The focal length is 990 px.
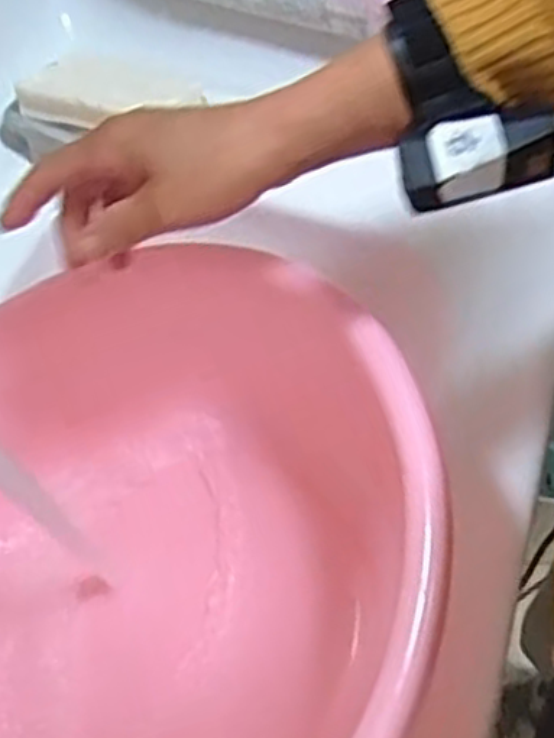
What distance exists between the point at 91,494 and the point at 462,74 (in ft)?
1.152

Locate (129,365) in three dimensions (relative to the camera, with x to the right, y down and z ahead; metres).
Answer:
(-0.083, -0.004, 0.585)

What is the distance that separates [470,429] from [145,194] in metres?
0.240

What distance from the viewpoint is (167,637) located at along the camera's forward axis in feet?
1.902

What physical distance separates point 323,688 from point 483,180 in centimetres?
28.4

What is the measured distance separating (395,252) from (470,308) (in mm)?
59

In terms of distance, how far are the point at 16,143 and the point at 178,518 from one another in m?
0.277

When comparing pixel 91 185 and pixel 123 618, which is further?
pixel 123 618

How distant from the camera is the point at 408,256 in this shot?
61.0 cm

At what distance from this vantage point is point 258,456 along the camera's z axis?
590 mm

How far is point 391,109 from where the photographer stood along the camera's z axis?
423 mm

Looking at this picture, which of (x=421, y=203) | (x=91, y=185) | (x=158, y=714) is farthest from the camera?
(x=158, y=714)

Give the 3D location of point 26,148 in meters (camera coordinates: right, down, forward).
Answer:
(-0.168, -0.150, 0.674)

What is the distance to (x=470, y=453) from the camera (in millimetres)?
559

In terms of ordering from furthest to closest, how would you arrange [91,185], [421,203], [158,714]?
[158,714] > [91,185] > [421,203]

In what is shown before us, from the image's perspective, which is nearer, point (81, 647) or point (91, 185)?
point (91, 185)

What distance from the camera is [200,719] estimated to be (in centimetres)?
55.3

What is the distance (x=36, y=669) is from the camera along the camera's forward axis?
0.595 meters

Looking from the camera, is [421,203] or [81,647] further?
[81,647]

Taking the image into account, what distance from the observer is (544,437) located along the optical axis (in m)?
0.546

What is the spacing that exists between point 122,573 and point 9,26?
0.360 meters

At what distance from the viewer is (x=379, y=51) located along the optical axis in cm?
41.6

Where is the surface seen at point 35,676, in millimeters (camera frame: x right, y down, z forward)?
(-130, 165, 593)
